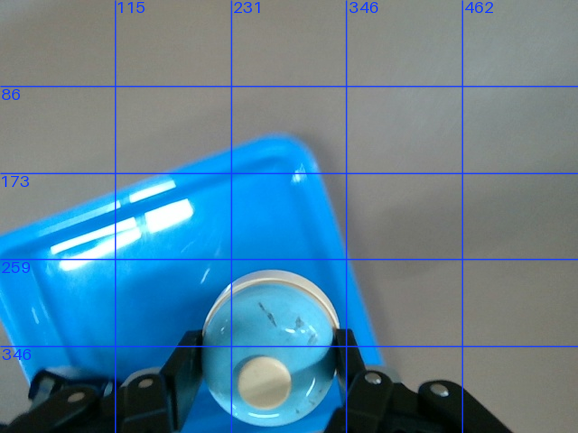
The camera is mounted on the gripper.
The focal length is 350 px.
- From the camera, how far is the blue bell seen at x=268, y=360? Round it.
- 0.13 meters
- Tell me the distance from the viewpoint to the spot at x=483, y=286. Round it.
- 0.32 meters
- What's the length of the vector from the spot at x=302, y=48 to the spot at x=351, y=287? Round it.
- 0.21 meters
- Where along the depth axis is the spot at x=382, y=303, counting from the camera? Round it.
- 0.33 meters
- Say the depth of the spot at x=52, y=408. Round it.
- 0.10 meters
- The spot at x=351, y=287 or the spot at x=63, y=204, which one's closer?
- The spot at x=351, y=287
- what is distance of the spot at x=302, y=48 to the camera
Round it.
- 0.31 meters
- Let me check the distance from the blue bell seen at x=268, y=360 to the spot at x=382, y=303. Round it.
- 0.22 meters
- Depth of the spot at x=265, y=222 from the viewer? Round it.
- 0.32 meters
